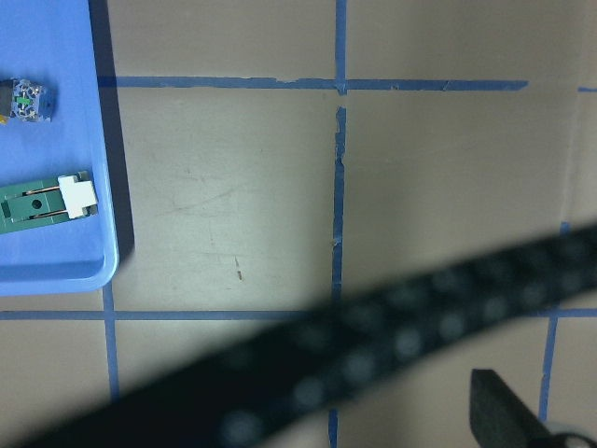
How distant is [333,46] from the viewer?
41.4 centimetres

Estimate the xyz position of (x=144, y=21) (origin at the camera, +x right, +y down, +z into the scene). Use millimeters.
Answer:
(-147, -192, 405)

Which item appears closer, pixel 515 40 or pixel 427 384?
pixel 515 40

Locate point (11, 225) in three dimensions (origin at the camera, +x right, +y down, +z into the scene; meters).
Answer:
(-0.271, 0.000, 0.404)

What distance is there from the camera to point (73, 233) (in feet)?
1.442

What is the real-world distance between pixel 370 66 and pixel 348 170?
0.333ft

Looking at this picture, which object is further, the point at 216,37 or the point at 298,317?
the point at 298,317

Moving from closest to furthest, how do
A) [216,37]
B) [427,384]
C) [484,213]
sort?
[216,37], [484,213], [427,384]

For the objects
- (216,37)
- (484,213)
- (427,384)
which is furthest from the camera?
(427,384)

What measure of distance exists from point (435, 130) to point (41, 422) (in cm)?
53.0

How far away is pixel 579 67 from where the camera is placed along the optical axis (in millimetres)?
424

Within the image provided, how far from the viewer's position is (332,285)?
45.9 cm

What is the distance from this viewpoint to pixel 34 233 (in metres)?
0.438

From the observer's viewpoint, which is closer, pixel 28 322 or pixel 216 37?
pixel 216 37

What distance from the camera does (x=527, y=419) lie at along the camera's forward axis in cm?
11.1

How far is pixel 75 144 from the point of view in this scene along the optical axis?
16.67 inches

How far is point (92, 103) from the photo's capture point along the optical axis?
0.394 metres

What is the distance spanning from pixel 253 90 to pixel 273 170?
8.0 centimetres

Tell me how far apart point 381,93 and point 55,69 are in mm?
314

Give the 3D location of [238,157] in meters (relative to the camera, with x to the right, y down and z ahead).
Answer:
(-0.063, -0.068, 0.432)

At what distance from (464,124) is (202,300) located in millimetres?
322

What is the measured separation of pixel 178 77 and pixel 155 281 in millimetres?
207

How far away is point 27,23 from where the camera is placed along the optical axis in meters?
0.402
